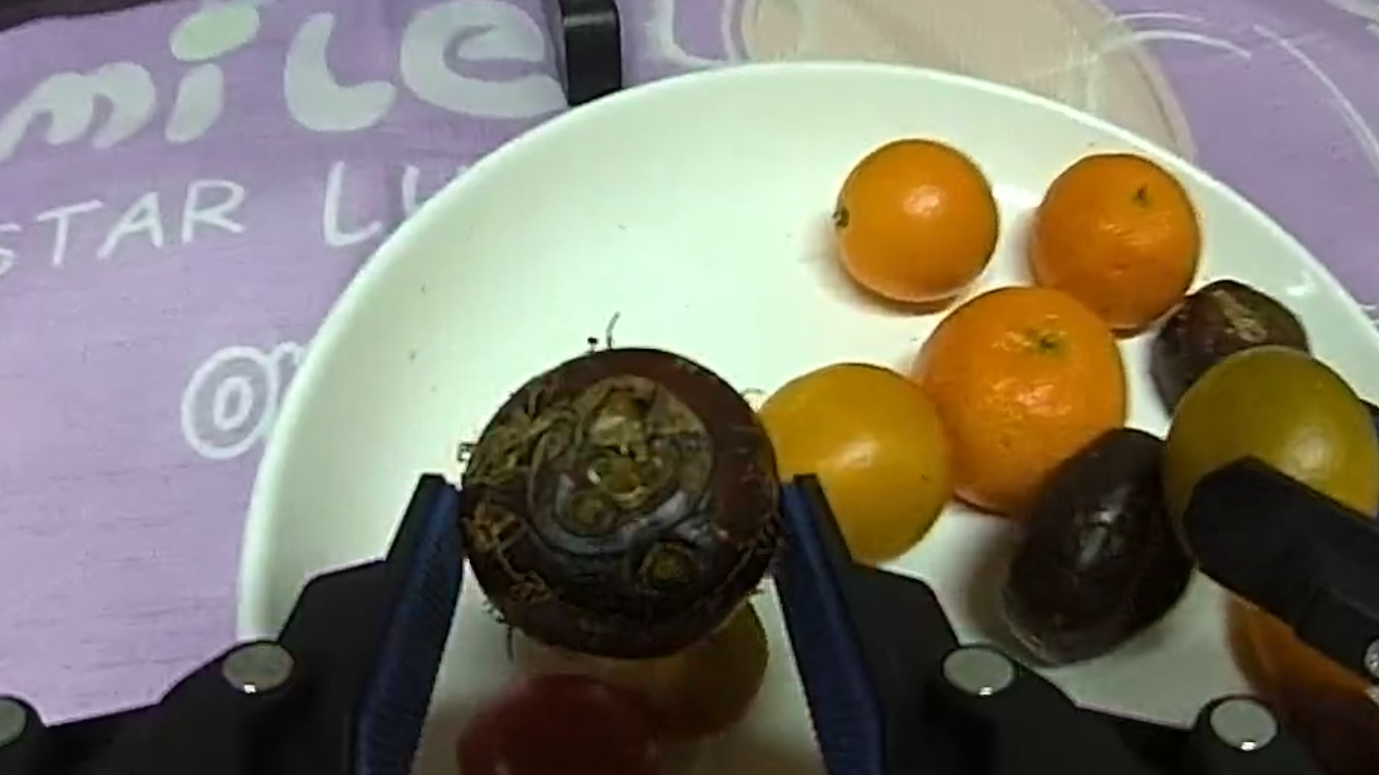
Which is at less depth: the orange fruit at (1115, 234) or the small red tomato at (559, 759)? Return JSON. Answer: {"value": "small red tomato"}
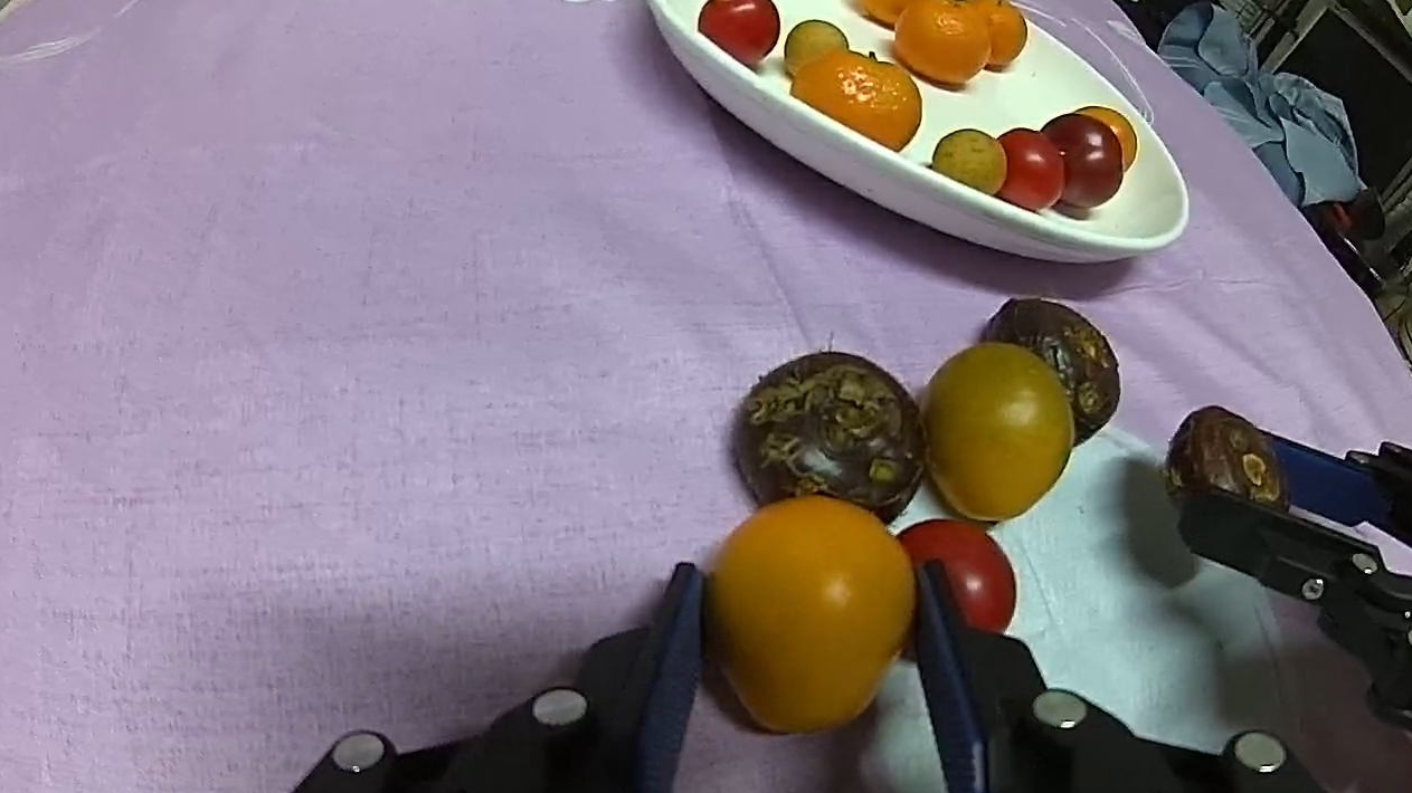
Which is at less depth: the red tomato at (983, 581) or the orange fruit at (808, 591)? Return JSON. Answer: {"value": "orange fruit"}
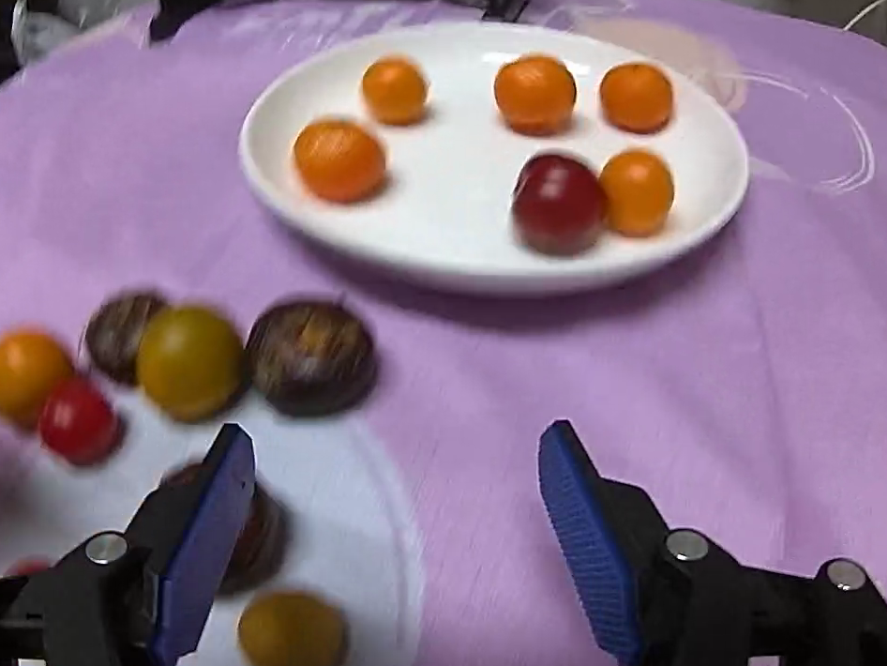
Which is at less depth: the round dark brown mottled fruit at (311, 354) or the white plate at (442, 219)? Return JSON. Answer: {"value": "round dark brown mottled fruit"}
